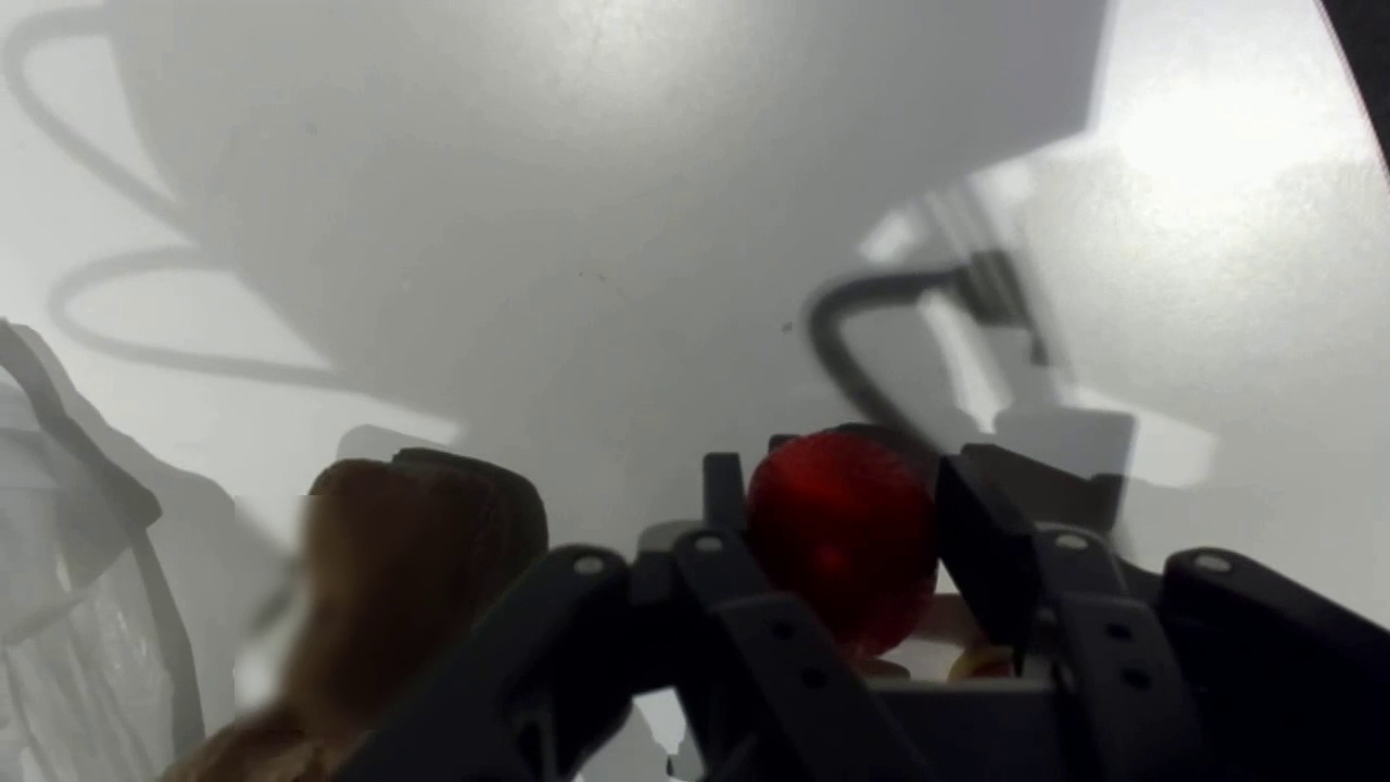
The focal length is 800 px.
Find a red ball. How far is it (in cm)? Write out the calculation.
Pixel: (842, 544)
Endpoints: (770, 454), (927, 606)
Apparent size = sqrt((927 - 770)^2 + (606 - 454)^2) = 219 px
Physical size ≈ 4.2 cm
Depth = focal length * physical size / apparent size = 800 * 4.2 / 219 = 15.3 cm
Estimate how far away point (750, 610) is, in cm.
10.1
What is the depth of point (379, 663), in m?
0.179
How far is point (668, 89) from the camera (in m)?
0.171
